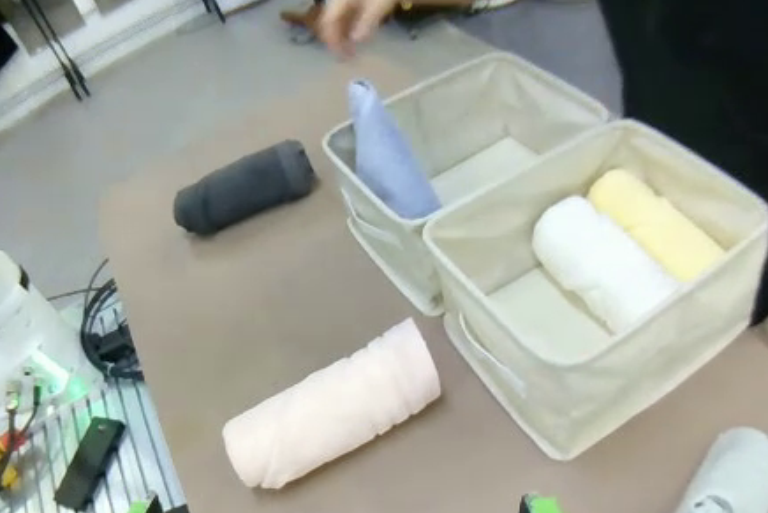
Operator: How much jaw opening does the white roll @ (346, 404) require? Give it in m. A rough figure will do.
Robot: 0.08
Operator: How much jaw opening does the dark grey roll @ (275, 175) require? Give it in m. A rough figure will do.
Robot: 0.08
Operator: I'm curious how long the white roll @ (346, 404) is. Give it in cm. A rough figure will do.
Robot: 21
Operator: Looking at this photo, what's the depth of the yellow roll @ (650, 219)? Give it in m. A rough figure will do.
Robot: 0.60
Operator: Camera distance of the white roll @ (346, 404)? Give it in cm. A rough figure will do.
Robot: 59
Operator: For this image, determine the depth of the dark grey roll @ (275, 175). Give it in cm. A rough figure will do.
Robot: 87
